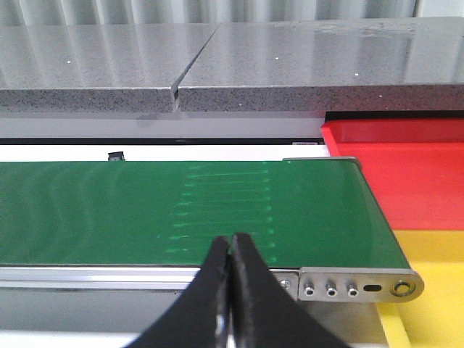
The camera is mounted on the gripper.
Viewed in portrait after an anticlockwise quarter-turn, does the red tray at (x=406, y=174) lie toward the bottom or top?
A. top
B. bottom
A

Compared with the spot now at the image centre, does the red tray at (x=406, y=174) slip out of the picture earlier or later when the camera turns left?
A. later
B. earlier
B

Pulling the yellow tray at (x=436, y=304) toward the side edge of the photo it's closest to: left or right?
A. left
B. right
B

